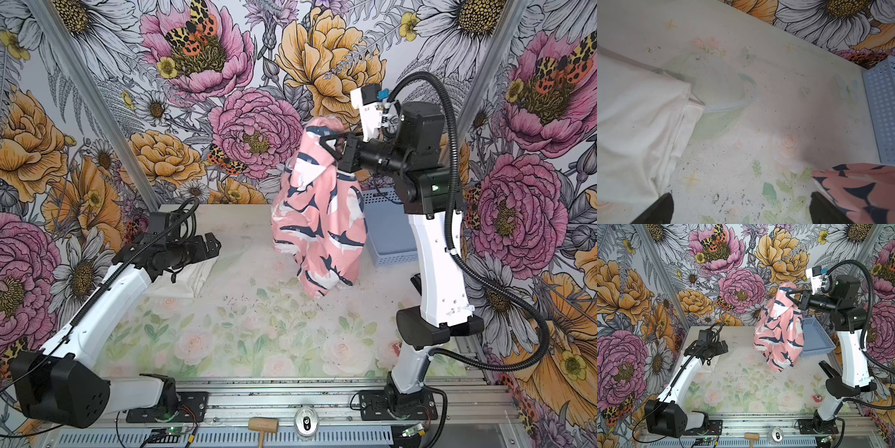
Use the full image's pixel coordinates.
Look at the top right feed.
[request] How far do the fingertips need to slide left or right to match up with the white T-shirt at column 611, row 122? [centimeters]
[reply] 22 left
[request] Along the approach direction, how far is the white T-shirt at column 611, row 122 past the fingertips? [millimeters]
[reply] 154
